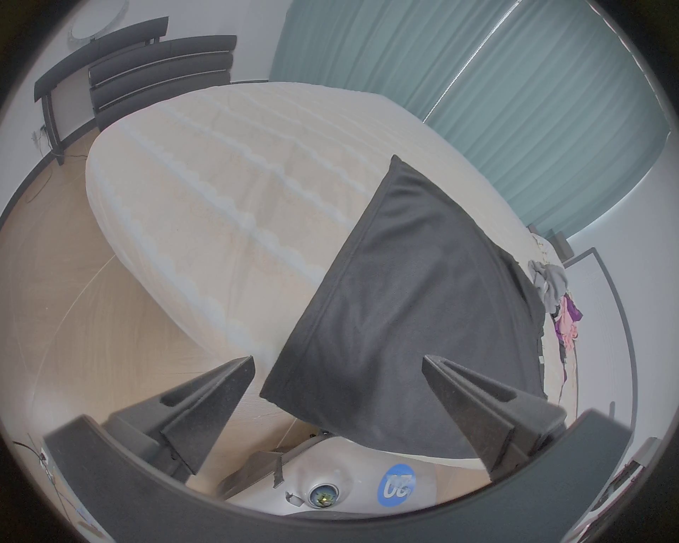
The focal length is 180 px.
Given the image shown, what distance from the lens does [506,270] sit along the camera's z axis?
0.334m

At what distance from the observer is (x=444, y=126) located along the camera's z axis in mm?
1073

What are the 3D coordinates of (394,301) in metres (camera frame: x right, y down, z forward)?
(0.052, 0.028, 0.168)

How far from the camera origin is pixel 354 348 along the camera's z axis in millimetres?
138

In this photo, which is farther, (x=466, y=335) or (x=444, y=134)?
(x=444, y=134)

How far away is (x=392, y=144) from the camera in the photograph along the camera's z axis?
1.239 ft

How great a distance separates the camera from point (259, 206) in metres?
0.163

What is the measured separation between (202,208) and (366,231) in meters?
0.168

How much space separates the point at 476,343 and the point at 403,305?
13.2 centimetres

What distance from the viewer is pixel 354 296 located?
158mm

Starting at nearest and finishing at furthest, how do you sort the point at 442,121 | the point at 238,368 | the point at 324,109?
the point at 238,368 < the point at 324,109 < the point at 442,121

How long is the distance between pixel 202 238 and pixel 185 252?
0.058 feet

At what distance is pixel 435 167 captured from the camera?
0.442 meters

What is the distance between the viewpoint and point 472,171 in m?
0.754

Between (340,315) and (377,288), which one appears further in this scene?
(377,288)

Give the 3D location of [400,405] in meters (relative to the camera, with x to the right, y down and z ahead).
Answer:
(0.053, 0.114, 0.130)

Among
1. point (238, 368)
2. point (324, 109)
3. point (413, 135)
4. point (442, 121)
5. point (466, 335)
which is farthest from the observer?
point (442, 121)

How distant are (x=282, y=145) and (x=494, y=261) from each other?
1.477ft

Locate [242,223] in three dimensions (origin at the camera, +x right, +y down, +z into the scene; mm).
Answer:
(-86, -43, 149)

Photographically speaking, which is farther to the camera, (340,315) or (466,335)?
(466,335)

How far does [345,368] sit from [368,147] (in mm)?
371

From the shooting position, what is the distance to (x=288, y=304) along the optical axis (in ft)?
0.450

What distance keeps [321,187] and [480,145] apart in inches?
64.81
